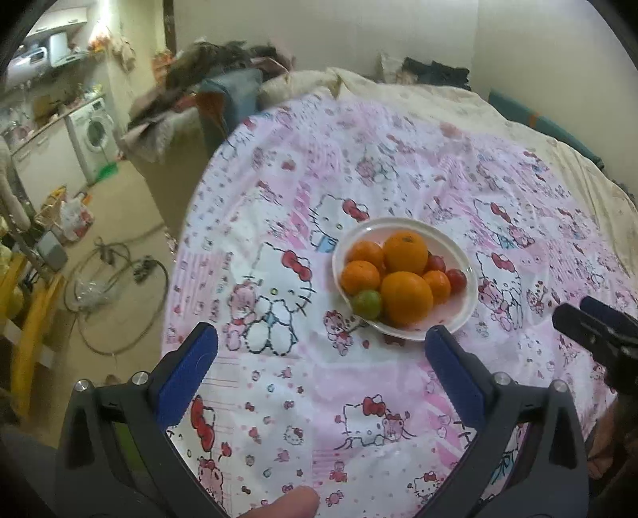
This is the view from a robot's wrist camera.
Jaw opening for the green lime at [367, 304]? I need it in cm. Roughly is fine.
Roughly 3cm
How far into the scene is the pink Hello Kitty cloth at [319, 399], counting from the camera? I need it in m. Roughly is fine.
Roughly 0.20m
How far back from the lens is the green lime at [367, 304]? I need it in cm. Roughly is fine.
Roughly 24cm
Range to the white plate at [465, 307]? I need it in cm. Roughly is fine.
Roughly 26cm
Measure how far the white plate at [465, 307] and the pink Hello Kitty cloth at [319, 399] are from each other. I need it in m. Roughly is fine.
Roughly 0.20m
